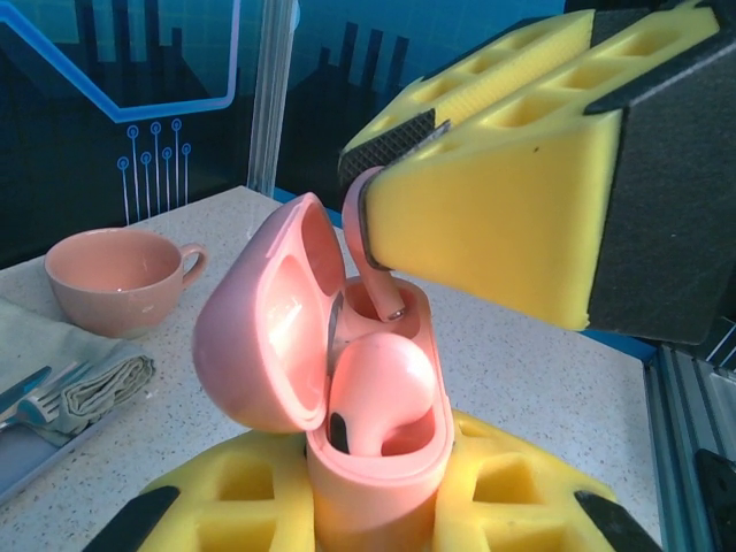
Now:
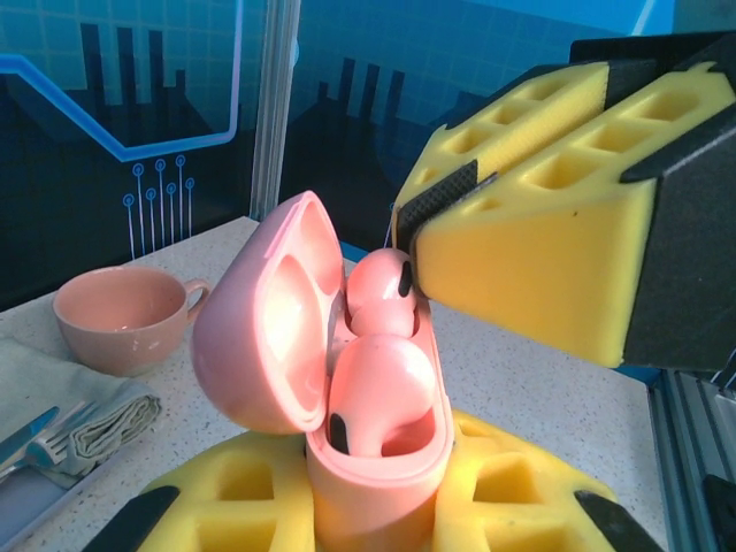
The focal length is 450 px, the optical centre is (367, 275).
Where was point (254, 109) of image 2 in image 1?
[253, 75]
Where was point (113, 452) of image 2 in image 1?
[106, 411]
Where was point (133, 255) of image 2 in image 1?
[128, 220]
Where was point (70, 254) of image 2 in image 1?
[63, 217]
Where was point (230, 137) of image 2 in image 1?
[228, 102]
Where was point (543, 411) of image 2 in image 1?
[539, 384]
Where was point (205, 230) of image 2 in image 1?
[201, 198]
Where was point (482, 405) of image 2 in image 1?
[478, 377]
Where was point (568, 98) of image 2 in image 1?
moved
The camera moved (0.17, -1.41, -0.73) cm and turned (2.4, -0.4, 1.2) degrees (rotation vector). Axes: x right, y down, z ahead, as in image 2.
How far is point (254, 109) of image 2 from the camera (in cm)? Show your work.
Same point in image 1: (253, 75)
Lens distortion: small
Without the rotation = (253, 75) rotated by (-2.4, 0.4, -1.2) degrees = (254, 100)
Shift in y = 100 - 109 = -9 px, too small to triangulate
Depth by eye: about 76.0 cm
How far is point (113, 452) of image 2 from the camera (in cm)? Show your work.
Same point in image 1: (106, 411)
Lens distortion: small
Without the rotation = (106, 411) rotated by (-2.4, 0.4, -1.2) degrees = (110, 437)
Shift in y = 437 - 452 = -15 px
Pixels from centre = 437 - 275 = 162 px
Depth = (focal length * move down - pixels from centre * move ahead) / shift = (450 * (-1.41) - 162 * (-0.73)) / (-15) = (-634.5 - (-118.26)) / (-15) = -516.24 / (-15) = 34.4 cm
